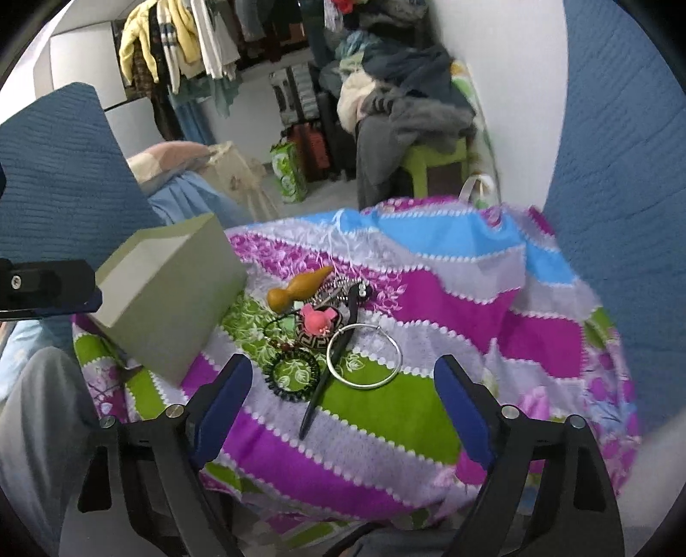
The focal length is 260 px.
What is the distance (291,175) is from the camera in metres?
1.388

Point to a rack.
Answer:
(180, 43)

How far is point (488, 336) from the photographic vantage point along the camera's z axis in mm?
213

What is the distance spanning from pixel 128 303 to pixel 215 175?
63.9 centimetres

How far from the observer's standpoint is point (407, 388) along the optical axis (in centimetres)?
19.8

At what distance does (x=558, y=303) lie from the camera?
0.205 m

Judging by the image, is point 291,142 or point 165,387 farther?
point 291,142

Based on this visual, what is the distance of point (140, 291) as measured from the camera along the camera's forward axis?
19.1cm

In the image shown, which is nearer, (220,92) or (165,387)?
(165,387)

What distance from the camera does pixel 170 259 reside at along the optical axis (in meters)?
0.221

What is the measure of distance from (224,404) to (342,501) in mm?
150

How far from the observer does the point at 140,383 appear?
245mm

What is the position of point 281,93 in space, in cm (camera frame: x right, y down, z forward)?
(-36.0, -117.7, 126.4)

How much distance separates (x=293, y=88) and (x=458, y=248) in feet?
5.073

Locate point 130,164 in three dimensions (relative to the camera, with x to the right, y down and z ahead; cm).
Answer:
(-49.7, -28.8, 42.4)

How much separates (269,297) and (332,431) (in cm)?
15.3

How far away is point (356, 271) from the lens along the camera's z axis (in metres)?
0.319

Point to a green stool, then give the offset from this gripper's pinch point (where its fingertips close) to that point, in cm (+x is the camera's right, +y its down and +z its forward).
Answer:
(433, 165), offset (25.0, -36.1, 49.9)

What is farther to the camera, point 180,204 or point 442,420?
point 180,204
